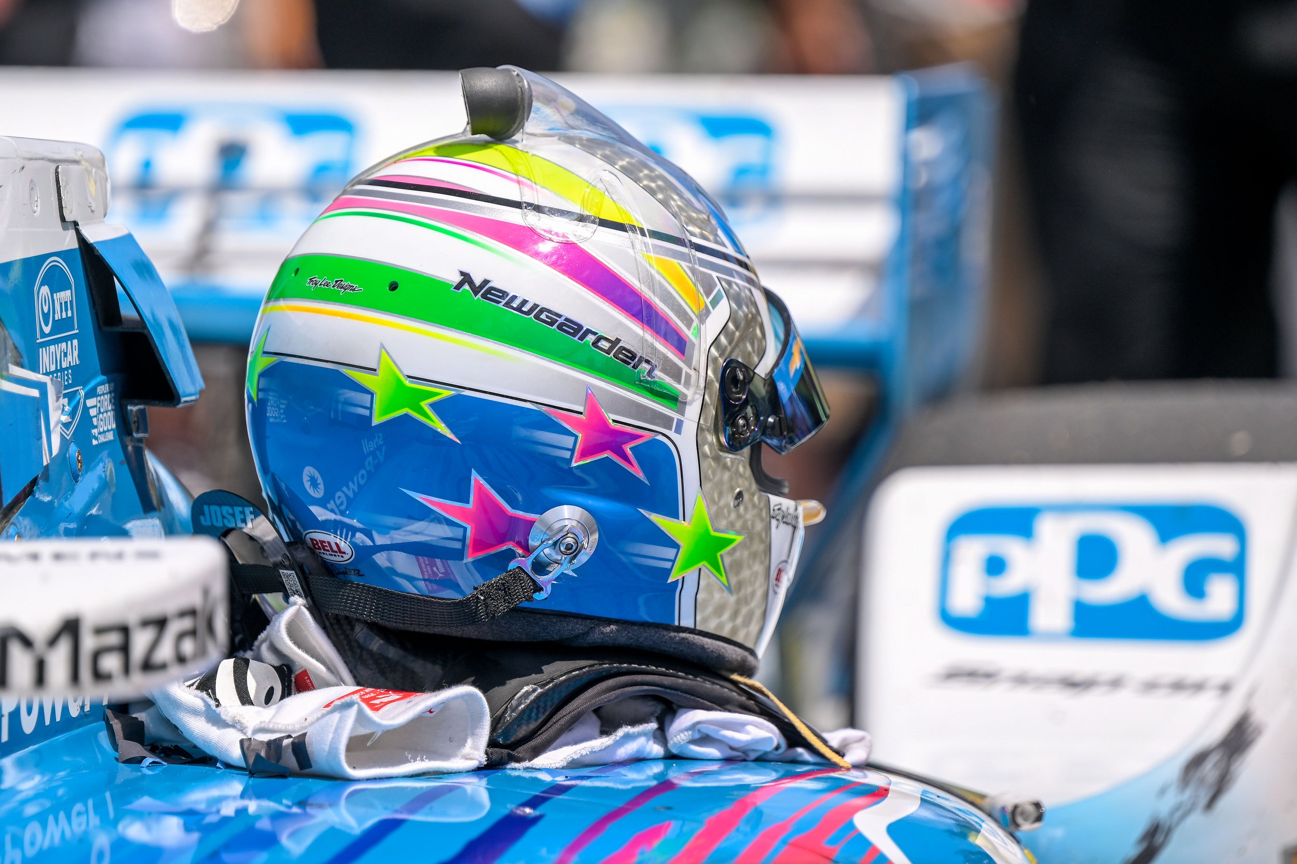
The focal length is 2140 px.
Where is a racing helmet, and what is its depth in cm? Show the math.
Pixel: (532, 393)
Endpoints: (340, 196), (771, 627)
Size in the image = sqrt((771 - 340)**2 + (627 - 196)**2) = 610 px
True size ~ 31.0 cm
Distance from the camera = focal length * true size / size in the image = 2140 * 31.0 / 610 = 108.8 cm
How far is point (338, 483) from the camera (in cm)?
108.1
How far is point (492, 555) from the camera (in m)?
1.08
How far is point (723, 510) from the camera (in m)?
1.13
